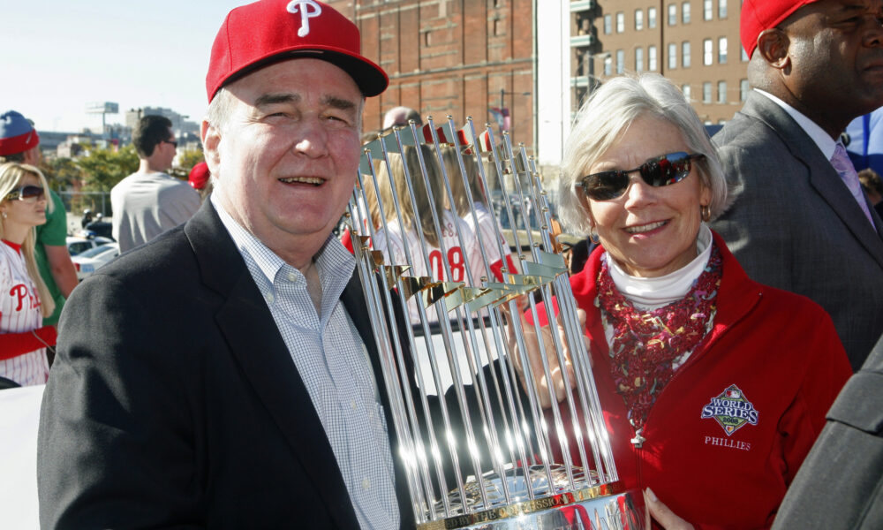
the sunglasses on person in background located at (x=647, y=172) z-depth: 1060 millimetres.
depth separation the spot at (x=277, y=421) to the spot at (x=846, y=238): 351 millimetres.
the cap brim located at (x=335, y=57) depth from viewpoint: 923 millimetres.
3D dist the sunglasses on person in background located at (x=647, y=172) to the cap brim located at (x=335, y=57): 373 millimetres.
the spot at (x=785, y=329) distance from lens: 1012 millimetres.
